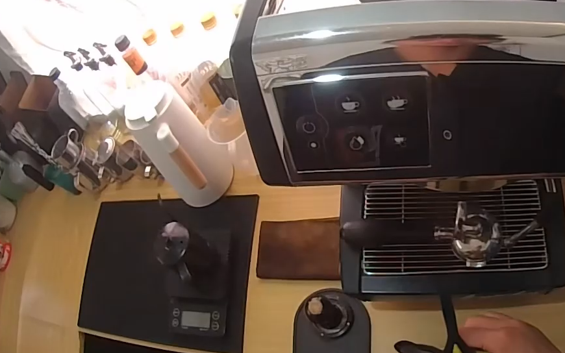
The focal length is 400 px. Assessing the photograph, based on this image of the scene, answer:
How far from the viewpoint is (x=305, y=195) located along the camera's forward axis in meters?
0.742

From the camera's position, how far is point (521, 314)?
53.2 centimetres

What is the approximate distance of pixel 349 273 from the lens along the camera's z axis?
513 mm

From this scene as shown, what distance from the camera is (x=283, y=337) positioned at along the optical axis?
24.57 inches

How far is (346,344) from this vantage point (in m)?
0.597

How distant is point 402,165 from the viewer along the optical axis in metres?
0.250

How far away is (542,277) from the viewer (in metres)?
0.419

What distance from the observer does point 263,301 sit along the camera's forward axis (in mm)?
676
